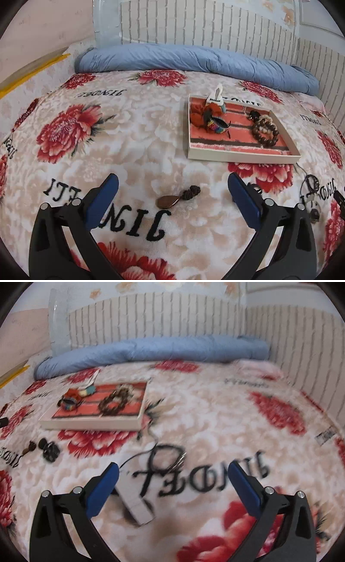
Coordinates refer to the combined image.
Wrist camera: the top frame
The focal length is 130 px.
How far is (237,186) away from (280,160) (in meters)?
0.269

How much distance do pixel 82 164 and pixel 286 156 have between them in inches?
18.71

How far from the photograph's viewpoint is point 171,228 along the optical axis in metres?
0.170

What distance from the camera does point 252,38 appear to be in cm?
81.1

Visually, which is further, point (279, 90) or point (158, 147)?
point (279, 90)

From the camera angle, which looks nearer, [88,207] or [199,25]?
[88,207]

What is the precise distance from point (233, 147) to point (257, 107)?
245 mm

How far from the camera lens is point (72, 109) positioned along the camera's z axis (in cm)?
40.2

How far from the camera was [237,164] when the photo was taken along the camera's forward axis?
266 millimetres

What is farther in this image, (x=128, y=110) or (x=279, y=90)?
(x=279, y=90)

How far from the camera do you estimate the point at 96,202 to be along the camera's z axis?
0.070 meters

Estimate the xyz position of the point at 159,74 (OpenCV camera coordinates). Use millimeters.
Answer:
(-68, -330, 651)

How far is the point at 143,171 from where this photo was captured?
0.796ft

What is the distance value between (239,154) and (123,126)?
28.6 cm

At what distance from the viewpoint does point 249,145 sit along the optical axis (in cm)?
30.4

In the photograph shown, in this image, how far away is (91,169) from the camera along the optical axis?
23.3 cm

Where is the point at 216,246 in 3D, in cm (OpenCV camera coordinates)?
(6.7, 16.8, 14.4)

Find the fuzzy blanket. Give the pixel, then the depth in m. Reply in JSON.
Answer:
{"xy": [133, 133], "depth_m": 0.319}
